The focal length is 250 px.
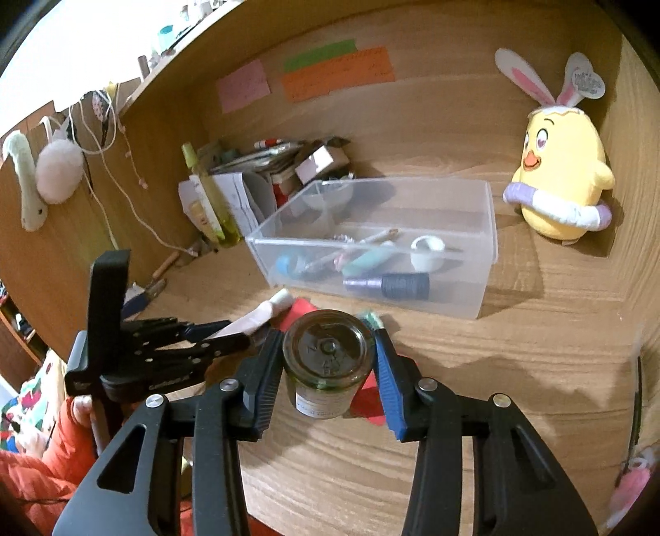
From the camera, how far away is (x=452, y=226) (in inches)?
12.35

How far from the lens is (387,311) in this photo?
247mm

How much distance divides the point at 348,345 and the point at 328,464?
0.364 ft

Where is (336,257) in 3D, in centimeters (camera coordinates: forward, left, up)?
(23.9, -1.0, 1.6)

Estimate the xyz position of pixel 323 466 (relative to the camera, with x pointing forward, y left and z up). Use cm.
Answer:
(14.5, 0.1, -13.9)

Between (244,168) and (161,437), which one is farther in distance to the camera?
(244,168)

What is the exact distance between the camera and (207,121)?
498 mm

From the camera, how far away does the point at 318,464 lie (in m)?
0.15

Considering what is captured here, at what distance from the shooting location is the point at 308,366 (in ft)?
0.33

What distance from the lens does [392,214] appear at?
1.149 feet

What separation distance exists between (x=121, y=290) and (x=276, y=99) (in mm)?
454

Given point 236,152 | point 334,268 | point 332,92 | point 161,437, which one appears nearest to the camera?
point 161,437

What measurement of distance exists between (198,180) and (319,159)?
214mm

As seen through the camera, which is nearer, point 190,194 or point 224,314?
point 224,314

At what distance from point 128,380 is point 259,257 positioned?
20.8 cm

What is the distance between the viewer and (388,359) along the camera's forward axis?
0.09 m

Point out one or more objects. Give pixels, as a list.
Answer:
- green glass jar [328, 359]

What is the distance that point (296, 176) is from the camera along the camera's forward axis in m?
0.44
